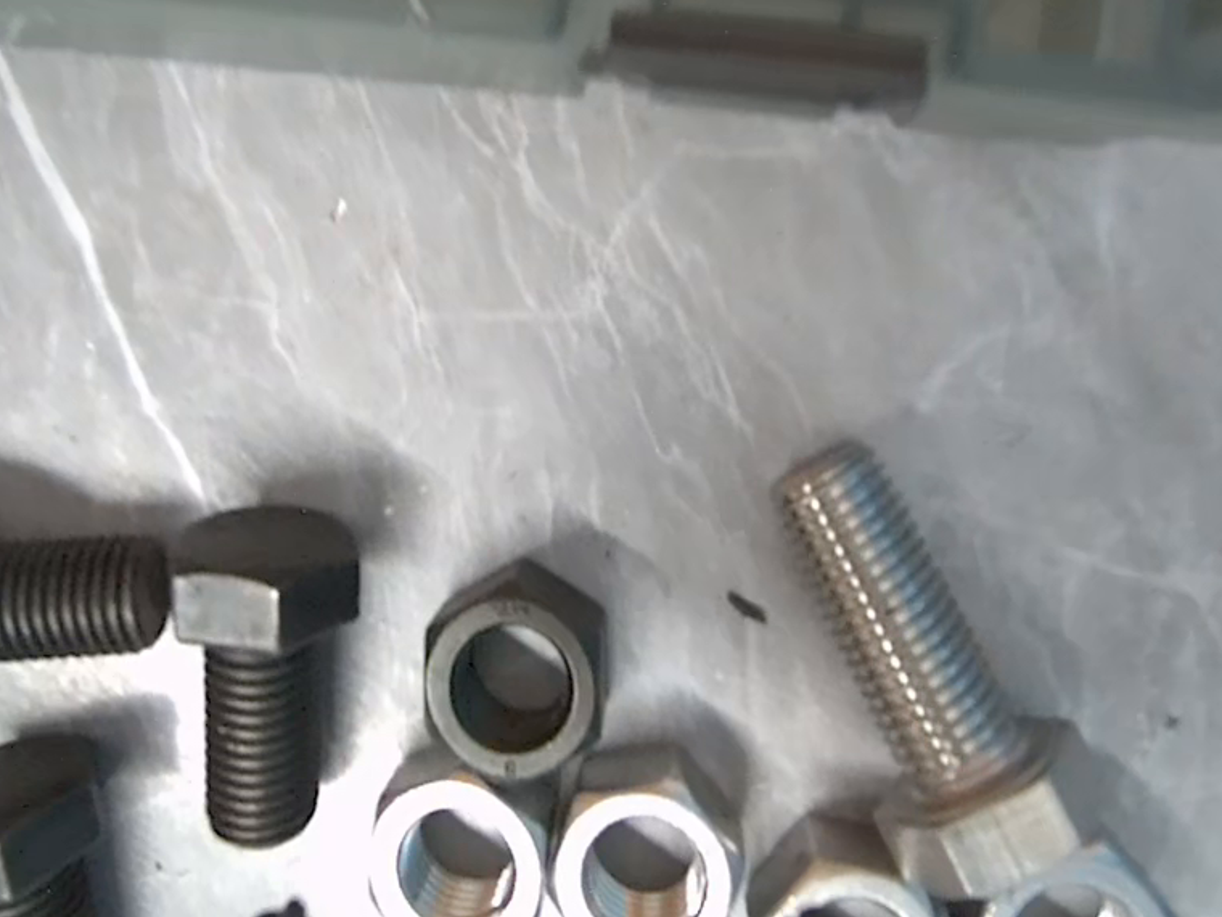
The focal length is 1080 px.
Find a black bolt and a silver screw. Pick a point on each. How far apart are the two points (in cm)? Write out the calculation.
Black bolt: at (261, 563), depth ≈ 13.7 cm
Silver screw: at (957, 737), depth ≈ 13.0 cm
Difference across the image ≈ 8.7 cm
Depth difference = 13.7 − 13.0 = 0.7 cm
Distance = √(difference across the image² + depth difference²) = √(8.7² + 0.7²) = 8.7 cm
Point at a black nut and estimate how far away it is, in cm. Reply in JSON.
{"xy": [539, 671], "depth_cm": 15.5}
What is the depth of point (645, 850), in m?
0.155
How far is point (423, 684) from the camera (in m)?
0.143
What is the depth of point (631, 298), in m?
0.149
